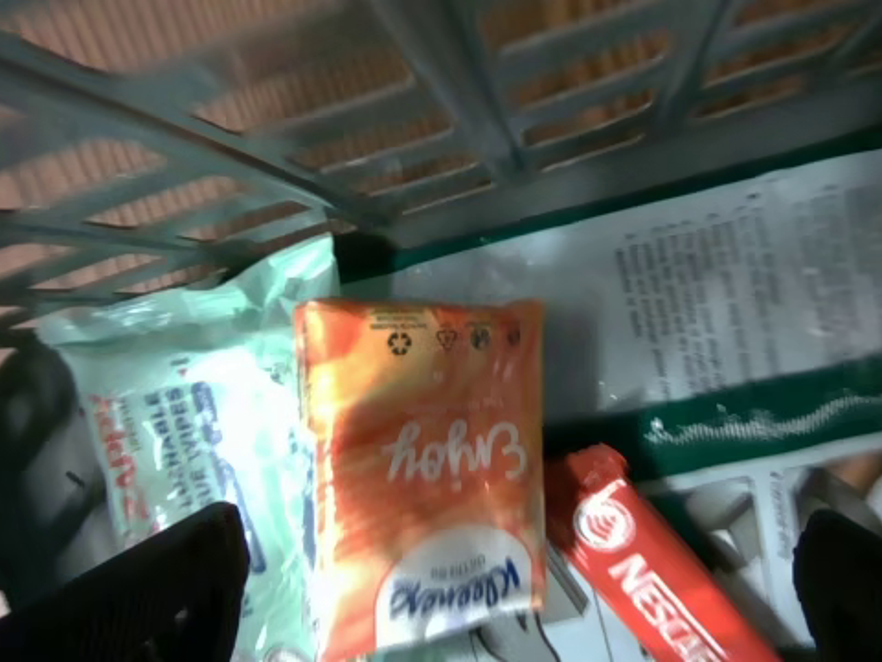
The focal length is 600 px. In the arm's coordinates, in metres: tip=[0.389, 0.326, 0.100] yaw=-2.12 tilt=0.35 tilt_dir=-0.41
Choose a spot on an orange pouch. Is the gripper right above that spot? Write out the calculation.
Orange pouch: pixel (419, 374)
Going straight down, the gripper lands at: (527, 473)
Offset right in the picture ≈ -0.021 m
Offset up in the picture ≈ 0.022 m
Picture right, in the arm's axes = (cos(yaw), sin(yaw)) = (cos(-2.12), sin(-2.12)) = (-0.522, -0.853)
Picture up, in the arm's axes = (-sin(yaw), cos(yaw)) = (0.853, -0.522)
Move = offset right · picture right + offset up · picture up = -0.021 · (-0.522, -0.853) + 0.022 · (0.853, -0.522) = (0.030, 0.006) m
Goal = tip + move = (0.389, 0.326) + (0.030, 0.006) = (0.419, 0.332) m
Length of the move = √(0.030² + 0.006²) = 0.031 m
Lined up (within 0.02 m)? 0.031 ≥ 0.02, so no
